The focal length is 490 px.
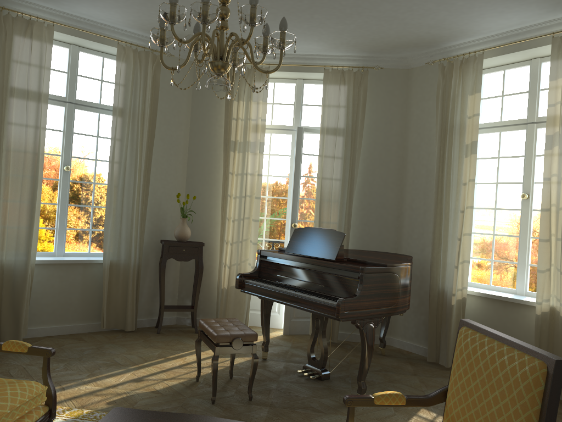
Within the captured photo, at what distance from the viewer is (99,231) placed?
611cm

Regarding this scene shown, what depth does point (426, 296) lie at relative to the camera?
5763mm

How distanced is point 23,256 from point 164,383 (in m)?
2.13

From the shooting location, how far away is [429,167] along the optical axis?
5.83 m

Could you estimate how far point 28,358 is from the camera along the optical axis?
15.3 ft

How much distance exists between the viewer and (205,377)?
447 cm

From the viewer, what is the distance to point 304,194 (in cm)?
636

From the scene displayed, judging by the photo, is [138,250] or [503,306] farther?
[138,250]

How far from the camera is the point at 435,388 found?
4599 mm

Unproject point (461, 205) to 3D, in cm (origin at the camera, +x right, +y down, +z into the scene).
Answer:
(193, -6, 518)

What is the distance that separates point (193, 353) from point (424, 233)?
3.00 m

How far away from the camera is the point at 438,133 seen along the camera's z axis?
5.52 m

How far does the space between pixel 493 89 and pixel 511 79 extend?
0.22 m

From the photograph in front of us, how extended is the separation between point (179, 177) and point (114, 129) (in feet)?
3.50

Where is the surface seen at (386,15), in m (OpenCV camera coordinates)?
(1.05, -1.96, 4.88)

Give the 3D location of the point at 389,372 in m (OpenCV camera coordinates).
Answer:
(1.12, 1.66, 4.99)

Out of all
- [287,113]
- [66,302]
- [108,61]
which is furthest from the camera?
[287,113]

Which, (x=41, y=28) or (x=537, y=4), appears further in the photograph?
(x=41, y=28)

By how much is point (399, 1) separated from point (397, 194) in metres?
2.40

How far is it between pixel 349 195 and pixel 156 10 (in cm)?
302

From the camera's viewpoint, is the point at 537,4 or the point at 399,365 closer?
the point at 537,4

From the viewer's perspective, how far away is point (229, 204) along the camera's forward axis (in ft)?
20.3

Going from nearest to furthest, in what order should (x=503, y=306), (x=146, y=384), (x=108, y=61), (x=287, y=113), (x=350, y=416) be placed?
(x=350, y=416) → (x=146, y=384) → (x=503, y=306) → (x=108, y=61) → (x=287, y=113)
